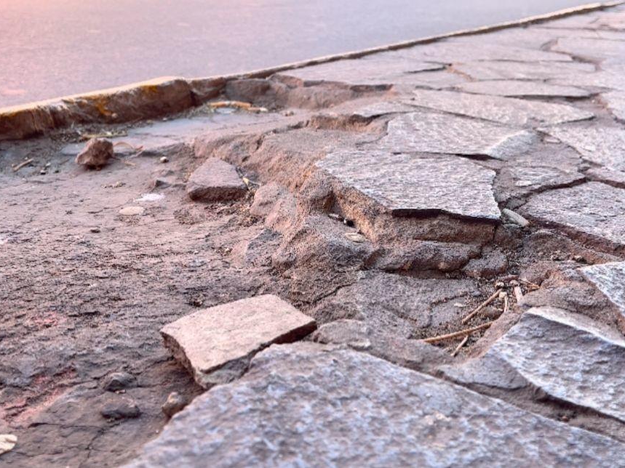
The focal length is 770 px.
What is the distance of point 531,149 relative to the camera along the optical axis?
1.91m

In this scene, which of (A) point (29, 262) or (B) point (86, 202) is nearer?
(A) point (29, 262)

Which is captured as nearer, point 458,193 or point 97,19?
point 458,193

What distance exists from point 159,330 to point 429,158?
0.83 metres

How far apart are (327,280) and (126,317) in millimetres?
329

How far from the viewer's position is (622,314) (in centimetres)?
112

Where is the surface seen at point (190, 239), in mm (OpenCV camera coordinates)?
(-243, 11, 1529)

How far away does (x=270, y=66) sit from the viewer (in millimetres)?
3307

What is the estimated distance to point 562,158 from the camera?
6.09 feet

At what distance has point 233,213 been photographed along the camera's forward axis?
1673 millimetres

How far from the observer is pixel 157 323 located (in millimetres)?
1175

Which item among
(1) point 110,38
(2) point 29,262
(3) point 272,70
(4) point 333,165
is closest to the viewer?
(2) point 29,262

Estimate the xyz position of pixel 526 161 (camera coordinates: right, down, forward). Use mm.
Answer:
(496, -168, 1798)

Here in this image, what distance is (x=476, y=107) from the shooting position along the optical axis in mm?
2353

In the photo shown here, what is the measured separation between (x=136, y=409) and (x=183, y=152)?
124 cm

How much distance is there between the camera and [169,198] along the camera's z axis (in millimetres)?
1800

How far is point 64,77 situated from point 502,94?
162cm

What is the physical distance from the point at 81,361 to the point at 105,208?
0.71 m

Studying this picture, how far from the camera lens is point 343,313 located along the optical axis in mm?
1153

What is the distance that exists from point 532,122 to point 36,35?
2628 mm

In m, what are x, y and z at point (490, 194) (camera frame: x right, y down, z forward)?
(0.35, -0.08, 1.52)

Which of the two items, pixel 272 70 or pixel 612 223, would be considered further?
pixel 272 70

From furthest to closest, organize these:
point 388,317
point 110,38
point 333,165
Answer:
point 110,38 → point 333,165 → point 388,317
